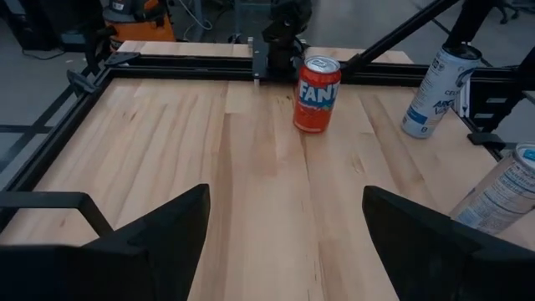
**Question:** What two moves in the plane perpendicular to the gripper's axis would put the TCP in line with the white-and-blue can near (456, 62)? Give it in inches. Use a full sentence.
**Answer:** Before approaching the white-and-blue can near (456, 62), the arm must first move 10.2 in right and 1.8 in up.

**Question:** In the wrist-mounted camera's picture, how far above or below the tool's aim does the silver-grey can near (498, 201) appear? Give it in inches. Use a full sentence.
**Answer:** On the wrist cam picture, the silver-grey can near (498, 201) is away from where the fingers aim, vertically, by 3.9 in down.

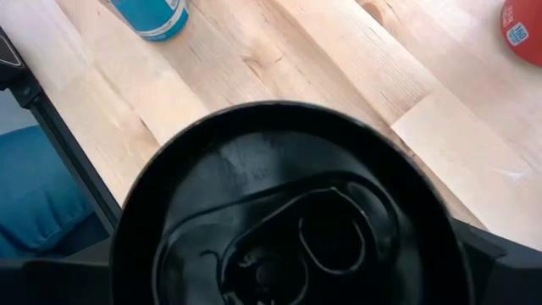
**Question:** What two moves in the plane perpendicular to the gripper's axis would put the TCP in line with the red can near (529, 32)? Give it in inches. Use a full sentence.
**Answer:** Before approaching the red can near (529, 32), the arm must first move 5.7 in right and 2.6 in up.

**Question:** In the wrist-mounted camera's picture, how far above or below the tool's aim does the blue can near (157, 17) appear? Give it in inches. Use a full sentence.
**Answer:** On the wrist cam picture, the blue can near (157, 17) is away from where the fingers aim, vertically, by 3.1 in up.

